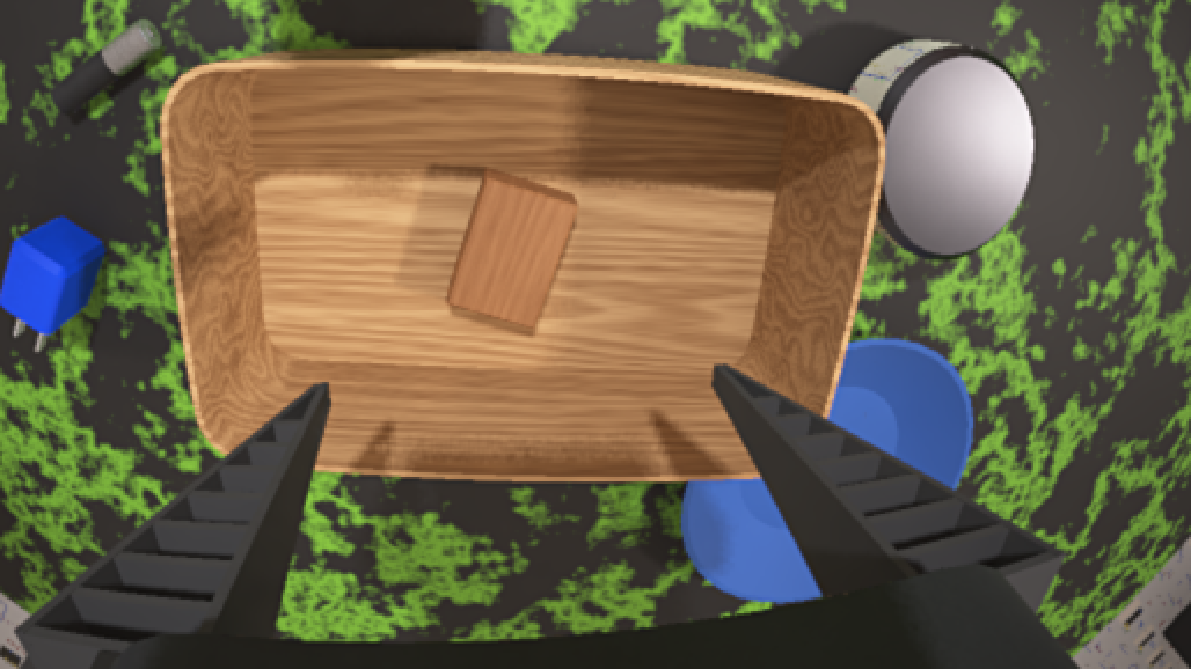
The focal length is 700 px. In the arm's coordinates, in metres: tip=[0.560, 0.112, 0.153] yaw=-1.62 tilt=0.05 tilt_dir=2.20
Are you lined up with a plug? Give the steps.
Plug: pixel (49, 276)
Where the gripper would land: (511, 235)
Error right in the picture: about -0.178 m
Error up in the picture: about -0.005 m
Picture right, in the arm's axes = (cos(yaw), sin(yaw)) = (cos(-1.62), sin(-1.62)) = (-0.049, -0.999)
Picture up, in the arm's axes = (-sin(yaw), cos(yaw)) = (0.999, -0.049)
Move = error right * picture right + error up * picture up = -0.178 * (-0.049, -0.999) + (-0.005) * (0.999, -0.049) = (0.004, 0.178) m
New position = tip + move = (0.560, 0.112) + (0.004, 0.178) = (0.564, 0.290) m
Distance to move = sqrt(0.004^2 + 0.178^2) = 0.178 m
Lined up (within 0.02 m)? 0.178 >= 0.02, so no
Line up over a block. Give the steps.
Block: pixel (510, 248)
Where the gripper would land: (511, 235)
Error right in the picture: about -0.001 m
Error up in the picture: about -0.005 m
Picture right, in the arm's axes = (cos(yaw), sin(yaw)) = (cos(-1.62), sin(-1.62)) = (-0.049, -0.999)
Picture up, in the arm's axes = (-sin(yaw), cos(yaw)) = (0.999, -0.049)
Move = error right * picture right + error up * picture up = -0.001 * (-0.049, -0.999) + (-0.005) * (0.999, -0.049) = (-0.005, 0.001) m
New position = tip + move = (0.560, 0.112) + (-0.005, 0.001) = (0.555, 0.113) m
Distance to move = sqrt((-0.005)^2 + 0.001^2) = 0.005 m
Lined up already (within 0.02 m)? 0.005 < 0.02, so yes
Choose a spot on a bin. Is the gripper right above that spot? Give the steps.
Bin: pixel (633, 306)
Where the gripper would land: (511, 235)
Error right in the picture: about 0.048 m
Error up in the picture: about -0.037 m
Picture right, in the arm's axes = (cos(yaw), sin(yaw)) = (cos(-1.62), sin(-1.62)) = (-0.049, -0.999)
Picture up, in the arm's axes = (-sin(yaw), cos(yaw)) = (0.999, -0.049)
Move = error right * picture right + error up * picture up = 0.048 * (-0.049, -0.999) + (-0.037) * (0.999, -0.049) = (-0.039, -0.046) m
New position = tip + move = (0.560, 0.112) + (-0.039, -0.046) = (0.521, 0.066) m
Distance to move = sqrt((-0.039)^2 + (-0.046)^2) = 0.060 m
Lined up (within 0.02 m)? 0.060 >= 0.02, so no
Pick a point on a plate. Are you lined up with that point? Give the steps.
Plate: pixel (872, 403)
Where the gripper would land: (511, 235)
Error right in the picture: about 0.169 m
Error up in the picture: about -0.092 m
Picture right, in the arm's axes = (cos(yaw), sin(yaw)) = (cos(-1.62), sin(-1.62)) = (-0.049, -0.999)
Picture up, in the arm's axes = (-sin(yaw), cos(yaw)) = (0.999, -0.049)
Move = error right * picture right + error up * picture up = 0.169 * (-0.049, -0.999) + (-0.092) * (0.999, -0.049) = (-0.100, -0.164) m
New position = tip + move = (0.560, 0.112) + (-0.100, -0.164) = (0.460, -0.052) m
Distance to move = sqrt((-0.100)^2 + (-0.164)^2) = 0.192 m
Lined up (within 0.02 m)? 0.192 >= 0.02, so no
